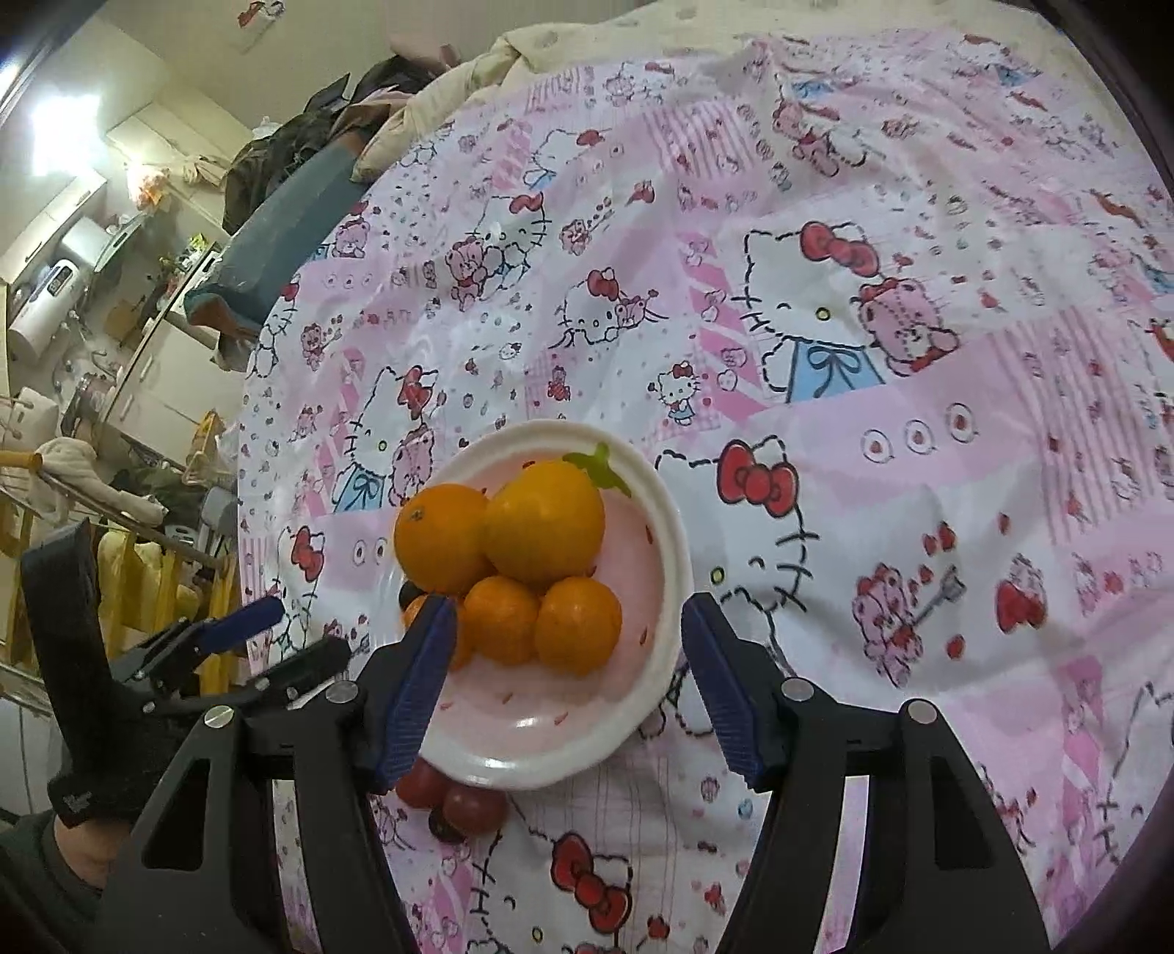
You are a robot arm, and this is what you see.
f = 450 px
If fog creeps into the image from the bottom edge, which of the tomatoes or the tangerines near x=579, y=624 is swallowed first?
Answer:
the tomatoes
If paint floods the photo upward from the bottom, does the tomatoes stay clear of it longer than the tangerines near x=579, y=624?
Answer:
no
